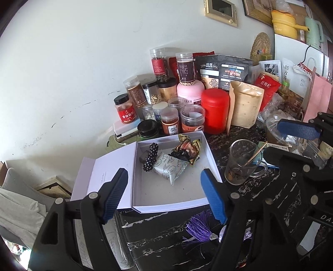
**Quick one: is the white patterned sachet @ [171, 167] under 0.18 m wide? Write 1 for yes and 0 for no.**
1

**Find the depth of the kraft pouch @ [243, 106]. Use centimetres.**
38 cm from the camera.

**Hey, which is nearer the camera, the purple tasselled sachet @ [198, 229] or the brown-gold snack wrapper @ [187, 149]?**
The purple tasselled sachet sits closer.

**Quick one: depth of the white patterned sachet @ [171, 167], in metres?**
Maybe 0.35 m.

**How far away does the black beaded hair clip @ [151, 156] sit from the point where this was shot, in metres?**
I'd say 0.37 m.

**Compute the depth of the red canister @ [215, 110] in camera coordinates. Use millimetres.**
The depth is 397 mm.

